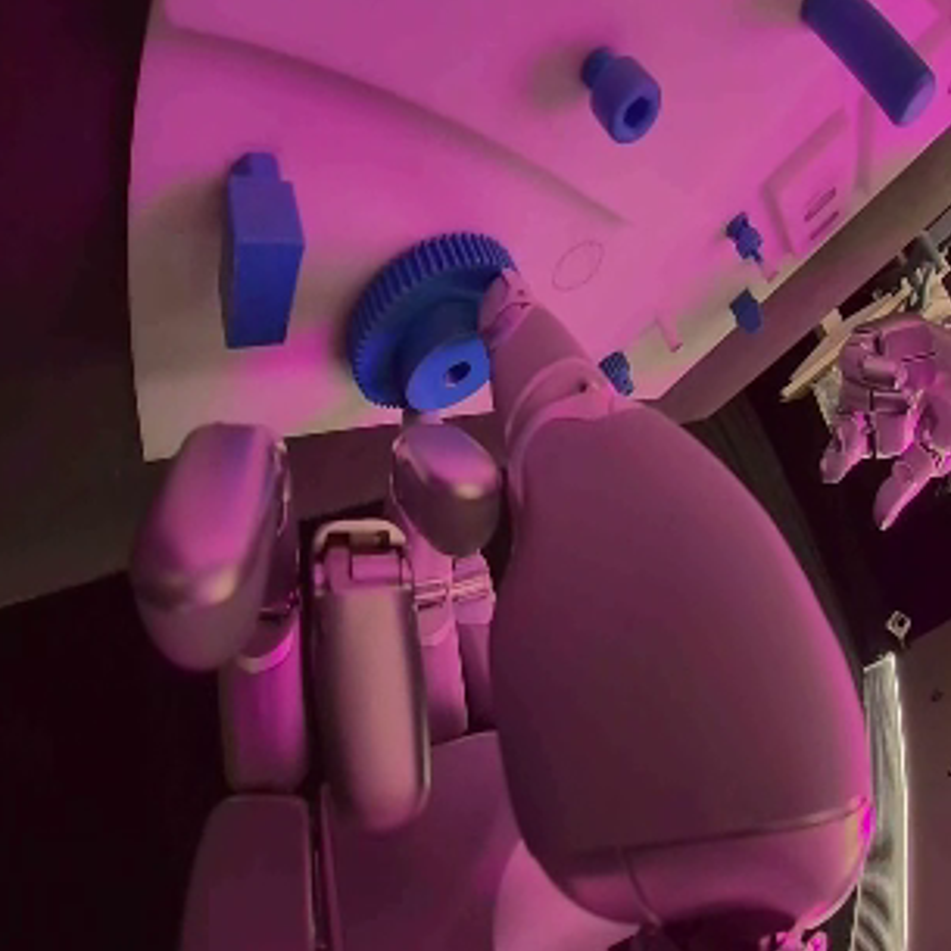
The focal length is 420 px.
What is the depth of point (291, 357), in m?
0.12
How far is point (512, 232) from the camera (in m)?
0.12
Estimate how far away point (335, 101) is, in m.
0.07
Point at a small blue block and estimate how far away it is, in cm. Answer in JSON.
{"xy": [260, 244], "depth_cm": 5.6}
